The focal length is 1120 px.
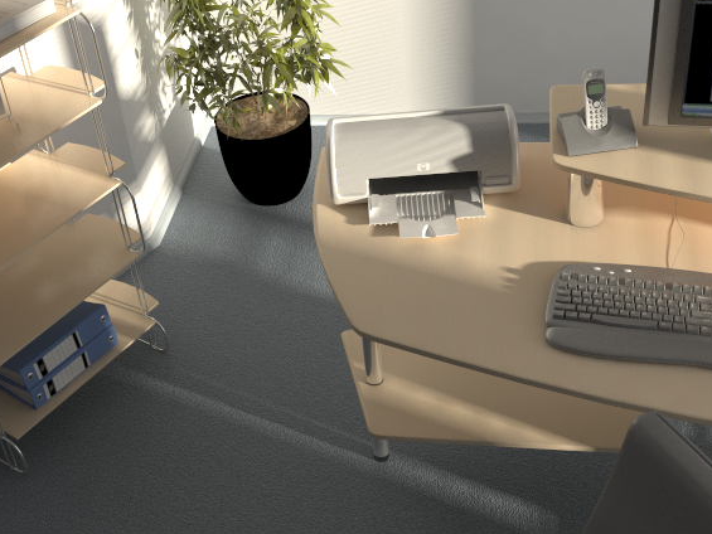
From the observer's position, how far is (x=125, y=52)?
3506 millimetres

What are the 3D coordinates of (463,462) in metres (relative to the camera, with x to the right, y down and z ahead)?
(0.28, 0.51, 2.93)

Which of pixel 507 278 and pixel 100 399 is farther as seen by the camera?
pixel 100 399

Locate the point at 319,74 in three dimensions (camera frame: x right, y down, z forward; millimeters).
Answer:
(-123, -640, 3722)

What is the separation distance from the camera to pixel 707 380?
2.08m

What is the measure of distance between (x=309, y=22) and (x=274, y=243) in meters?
0.74

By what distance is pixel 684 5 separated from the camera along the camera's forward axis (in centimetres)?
221

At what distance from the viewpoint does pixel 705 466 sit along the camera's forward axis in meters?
1.52

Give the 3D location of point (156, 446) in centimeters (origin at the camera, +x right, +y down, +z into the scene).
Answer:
(-55, 49, 305)

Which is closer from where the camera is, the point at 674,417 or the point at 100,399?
the point at 674,417

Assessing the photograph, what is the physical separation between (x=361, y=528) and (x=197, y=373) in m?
0.76

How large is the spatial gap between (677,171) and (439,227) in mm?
506

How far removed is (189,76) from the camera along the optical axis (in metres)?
3.61

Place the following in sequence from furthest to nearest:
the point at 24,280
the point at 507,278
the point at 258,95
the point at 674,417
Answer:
1. the point at 258,95
2. the point at 24,280
3. the point at 507,278
4. the point at 674,417

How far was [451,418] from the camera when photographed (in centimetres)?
267

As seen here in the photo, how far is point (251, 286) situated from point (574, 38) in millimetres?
1474

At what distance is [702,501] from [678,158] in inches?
41.6

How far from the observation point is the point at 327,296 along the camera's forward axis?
3.51 m

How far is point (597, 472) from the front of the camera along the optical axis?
2.87 metres

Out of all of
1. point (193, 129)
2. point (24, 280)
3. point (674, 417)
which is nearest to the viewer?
point (674, 417)

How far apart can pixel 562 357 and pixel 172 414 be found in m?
1.36

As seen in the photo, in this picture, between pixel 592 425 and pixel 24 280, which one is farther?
pixel 24 280

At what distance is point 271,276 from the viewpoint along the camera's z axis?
142 inches
